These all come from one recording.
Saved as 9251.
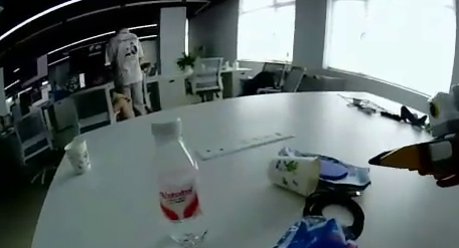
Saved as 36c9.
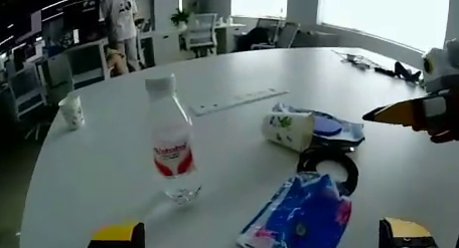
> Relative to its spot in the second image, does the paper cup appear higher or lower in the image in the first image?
lower
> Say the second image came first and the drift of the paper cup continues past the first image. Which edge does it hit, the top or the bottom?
the bottom
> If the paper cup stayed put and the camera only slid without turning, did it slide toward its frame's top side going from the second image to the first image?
yes
